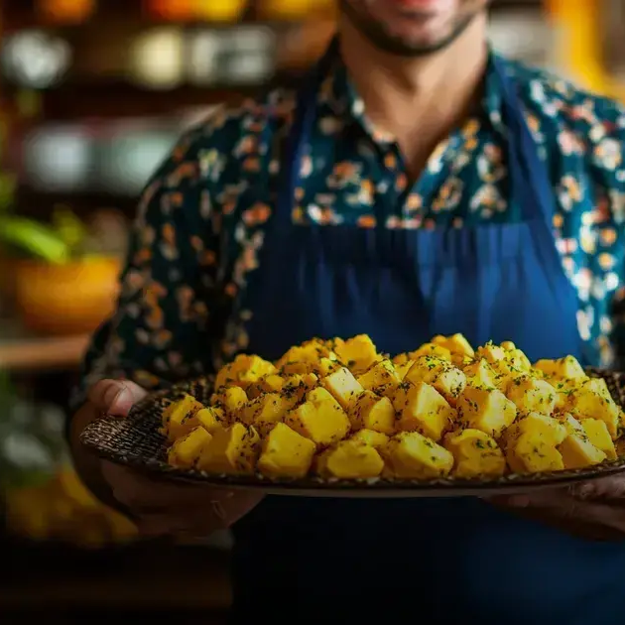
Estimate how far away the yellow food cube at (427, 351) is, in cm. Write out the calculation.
Endpoints: (409, 353), (451, 354)
Physical span ≈ 4.0 cm
Span in the image = √((451 - 409)² + (354 - 353)²) = 42 px
Focal length ≈ 1200 px
Depth = focal length · physical span / span in the image = 1200 · 4.0 / 42 = 114.3 cm
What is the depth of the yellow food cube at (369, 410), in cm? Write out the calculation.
Endpoints: (349, 413), (395, 413)
Physical span ≈ 3.9 cm
Span in the image = 395 - 349 = 46 px
Depth = focal length · physical span / span in the image = 1200 · 3.9 / 46 = 101.7 cm
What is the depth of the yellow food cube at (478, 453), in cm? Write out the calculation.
Endpoints: (446, 447), (500, 447)
Physical span ≈ 4.3 cm
Span in the image = 500 - 446 = 54 px
Depth = focal length · physical span / span in the image = 1200 · 4.3 / 54 = 95.6 cm
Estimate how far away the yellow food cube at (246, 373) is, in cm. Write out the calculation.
Endpoints: (216, 388), (269, 362)
Physical span ≈ 5.7 cm
Span in the image = √((269 - 216)² + (388 - 362)²) = 59 px
Depth = focal length · physical span / span in the image = 1200 · 5.7 / 59 = 115.9 cm
